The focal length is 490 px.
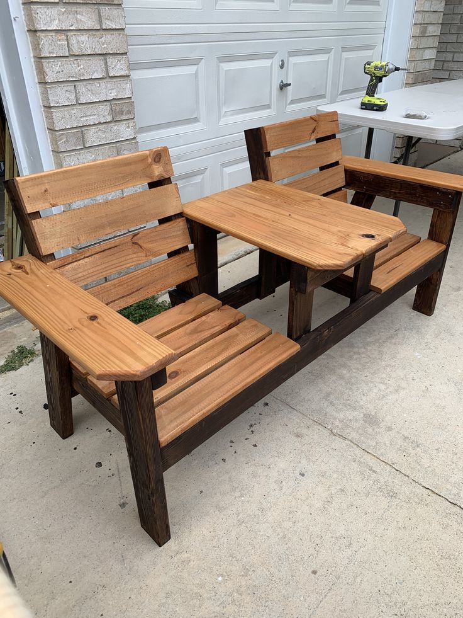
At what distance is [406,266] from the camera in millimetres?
2211

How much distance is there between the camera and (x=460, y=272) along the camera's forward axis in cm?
311

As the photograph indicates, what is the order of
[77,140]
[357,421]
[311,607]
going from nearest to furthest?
[311,607], [357,421], [77,140]

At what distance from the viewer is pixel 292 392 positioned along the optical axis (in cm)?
210

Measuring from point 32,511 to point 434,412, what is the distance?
1.55m

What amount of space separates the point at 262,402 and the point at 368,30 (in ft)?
12.0

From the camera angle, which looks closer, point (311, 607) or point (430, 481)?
point (311, 607)

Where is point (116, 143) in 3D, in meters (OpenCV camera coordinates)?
(-0.58, -0.83, 2.44)

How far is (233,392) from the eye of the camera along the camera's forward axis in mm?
1469

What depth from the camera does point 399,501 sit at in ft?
5.28

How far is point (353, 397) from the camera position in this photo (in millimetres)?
2059

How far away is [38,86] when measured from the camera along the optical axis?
2.14 meters

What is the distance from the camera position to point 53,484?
1.68m

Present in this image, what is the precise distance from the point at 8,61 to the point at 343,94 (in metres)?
2.91

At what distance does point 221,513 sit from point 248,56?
2.85 metres

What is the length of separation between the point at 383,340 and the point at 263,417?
0.84 meters

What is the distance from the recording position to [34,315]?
124 cm

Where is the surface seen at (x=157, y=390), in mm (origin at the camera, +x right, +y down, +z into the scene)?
(-227, 251, 1488)

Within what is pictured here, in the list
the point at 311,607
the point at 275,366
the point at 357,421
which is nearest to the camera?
the point at 311,607

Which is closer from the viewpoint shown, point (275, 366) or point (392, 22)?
point (275, 366)

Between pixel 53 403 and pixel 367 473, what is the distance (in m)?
1.16

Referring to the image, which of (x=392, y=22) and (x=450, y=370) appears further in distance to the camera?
(x=392, y=22)

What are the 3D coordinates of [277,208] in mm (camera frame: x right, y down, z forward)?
(174, -381, 1851)
